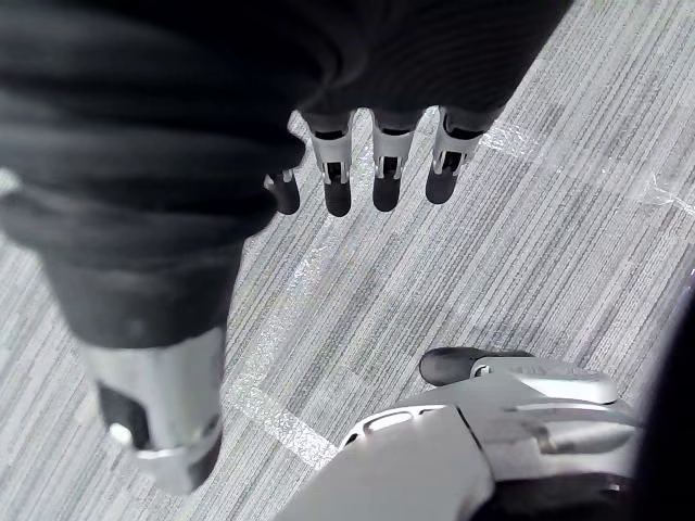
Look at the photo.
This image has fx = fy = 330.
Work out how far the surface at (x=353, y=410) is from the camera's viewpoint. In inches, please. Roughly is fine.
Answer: 22 in
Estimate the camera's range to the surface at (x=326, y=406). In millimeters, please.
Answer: 579 mm
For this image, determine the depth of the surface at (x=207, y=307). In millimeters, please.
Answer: 66 mm
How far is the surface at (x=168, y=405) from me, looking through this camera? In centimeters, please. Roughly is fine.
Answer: 7 cm
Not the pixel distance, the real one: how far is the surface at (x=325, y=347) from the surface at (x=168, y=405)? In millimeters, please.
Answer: 538 mm
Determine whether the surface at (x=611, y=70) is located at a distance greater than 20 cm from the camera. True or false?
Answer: True
